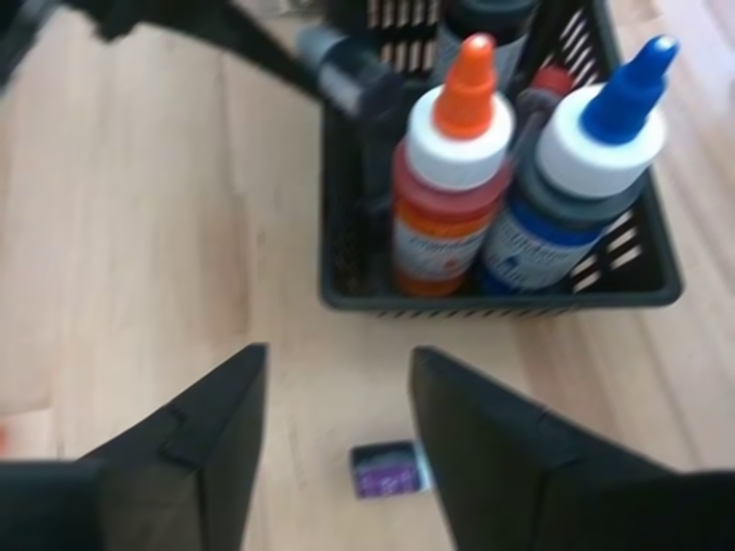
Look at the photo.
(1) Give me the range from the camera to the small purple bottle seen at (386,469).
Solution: 18.1 cm.
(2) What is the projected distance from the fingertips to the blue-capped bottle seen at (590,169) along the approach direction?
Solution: 3.3 cm.
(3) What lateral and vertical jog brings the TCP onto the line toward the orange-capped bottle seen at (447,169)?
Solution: Right by 2.8 cm; up by 3.6 cm.
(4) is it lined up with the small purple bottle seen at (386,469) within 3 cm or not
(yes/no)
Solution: No.
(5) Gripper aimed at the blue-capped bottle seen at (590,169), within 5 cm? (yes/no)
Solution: No.
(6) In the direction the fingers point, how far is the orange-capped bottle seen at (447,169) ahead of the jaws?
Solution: 3.9 cm.
